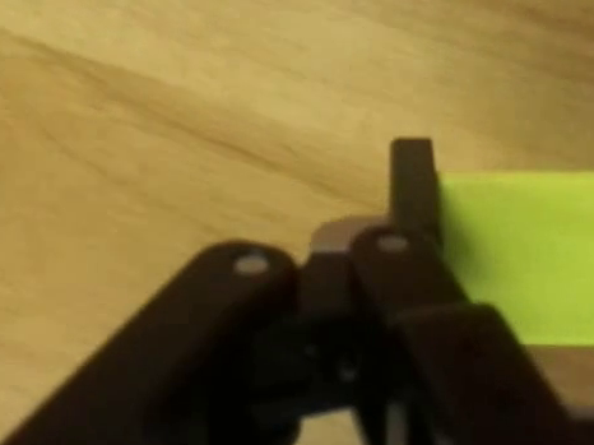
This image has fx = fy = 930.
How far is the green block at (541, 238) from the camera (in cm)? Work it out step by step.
Real span: about 2.6 cm
Endpoints: (541, 172), (541, 344)
Apparent span = 344 - 172 = 172 px
Depth = focal length * real span / apparent span = 930 * 2.6 / 172 = 14.1 cm
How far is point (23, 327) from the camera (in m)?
0.219
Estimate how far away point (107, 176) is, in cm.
21.3
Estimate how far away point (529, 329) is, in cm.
14.2
